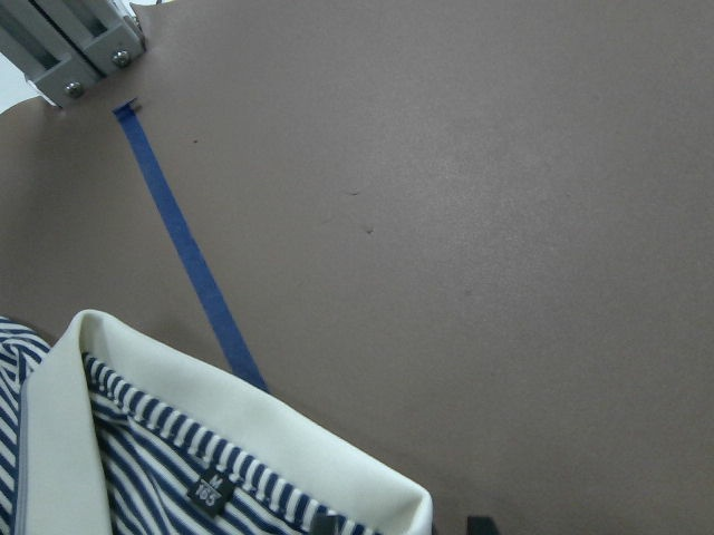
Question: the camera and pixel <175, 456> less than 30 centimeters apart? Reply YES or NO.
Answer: YES

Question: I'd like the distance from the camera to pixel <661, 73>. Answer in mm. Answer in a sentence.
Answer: Pixel <661, 73> has a depth from the camera of 218 millimeters.

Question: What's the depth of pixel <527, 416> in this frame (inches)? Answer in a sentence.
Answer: The distance from the camera to pixel <527, 416> is 6.9 inches.

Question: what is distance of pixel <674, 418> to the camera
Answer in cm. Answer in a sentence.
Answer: Measured from the camera, pixel <674, 418> is 16.4 centimeters away.

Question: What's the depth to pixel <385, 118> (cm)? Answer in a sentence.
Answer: The distance from the camera to pixel <385, 118> is 24.6 centimeters.

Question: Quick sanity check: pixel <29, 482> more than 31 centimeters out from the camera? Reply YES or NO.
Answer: NO

